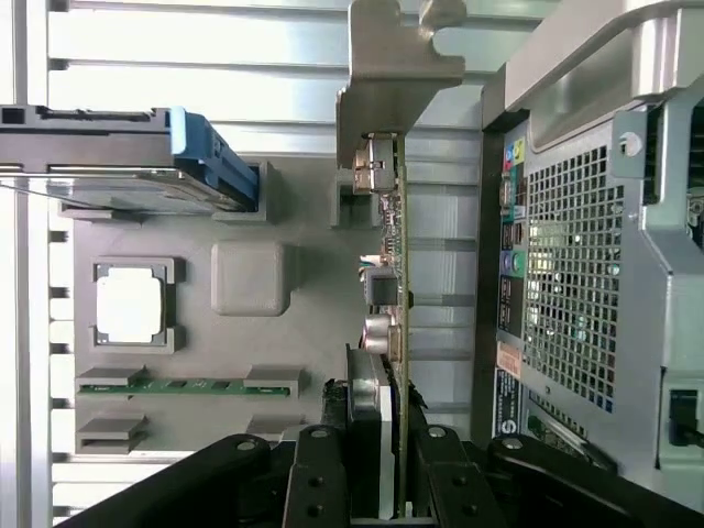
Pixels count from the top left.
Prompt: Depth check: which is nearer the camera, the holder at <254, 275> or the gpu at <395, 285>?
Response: gpu

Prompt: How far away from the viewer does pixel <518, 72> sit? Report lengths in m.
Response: 0.24

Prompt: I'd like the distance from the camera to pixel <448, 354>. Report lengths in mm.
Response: 315

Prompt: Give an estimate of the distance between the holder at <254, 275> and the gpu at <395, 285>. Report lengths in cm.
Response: 6

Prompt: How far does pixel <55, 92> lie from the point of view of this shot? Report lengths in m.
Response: 0.30

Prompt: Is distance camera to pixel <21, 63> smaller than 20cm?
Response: nope

